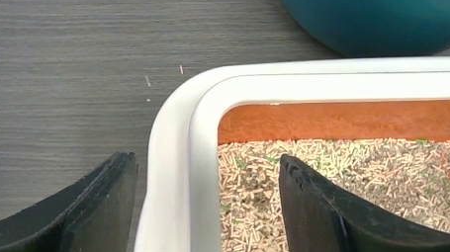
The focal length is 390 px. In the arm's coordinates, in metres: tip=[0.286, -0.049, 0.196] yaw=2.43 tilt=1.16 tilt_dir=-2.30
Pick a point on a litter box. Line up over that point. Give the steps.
Litter box: at (437, 99)
Going straight down, the gripper lands at: (205, 168)
Offset right in the image ~ 0.110 m
Offset up in the image ~ 0.034 m
Image right, in the arm's axes = (cos(yaw), sin(yaw)) = (cos(2.43), sin(2.43)) = (-0.757, 0.653)
Image up, in the arm's axes = (-sin(yaw), cos(yaw)) = (-0.653, -0.757)
Move = offset right * image right + offset up * image up = 0.110 * (-0.757, 0.653) + 0.034 * (-0.653, -0.757) = (-0.105, 0.046) m
New position = tip + move = (0.286, -0.049) + (-0.105, 0.046) = (0.181, -0.003) m
Length of the move = sqrt((-0.105)**2 + 0.046**2) = 0.115 m
Already lined up (within 0.02 m)? 0.115 >= 0.02, so no
